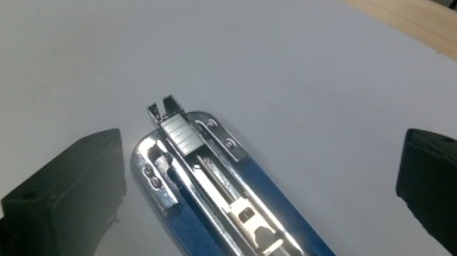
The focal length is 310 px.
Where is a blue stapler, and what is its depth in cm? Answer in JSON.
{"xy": [247, 239], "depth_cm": 12.1}
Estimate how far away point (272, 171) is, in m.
0.173
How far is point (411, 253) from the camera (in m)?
0.143
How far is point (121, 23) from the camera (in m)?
0.269
